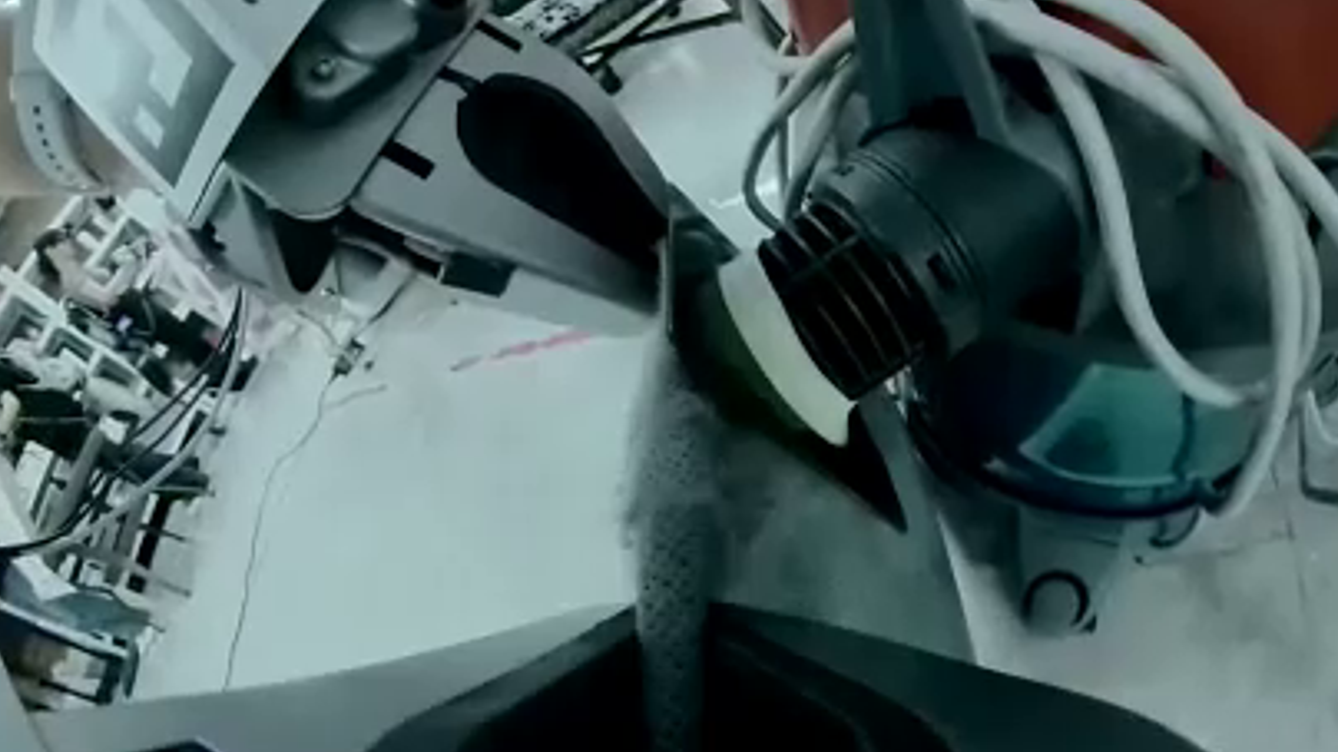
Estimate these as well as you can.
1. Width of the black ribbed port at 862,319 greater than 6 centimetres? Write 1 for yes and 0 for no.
0
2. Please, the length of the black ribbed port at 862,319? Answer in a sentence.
The true length of the black ribbed port at 862,319, not its pixel size, is 4.3 centimetres.
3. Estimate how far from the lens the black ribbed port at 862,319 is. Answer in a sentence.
In this image, the depth of the black ribbed port at 862,319 is roughly 11.1 centimetres.
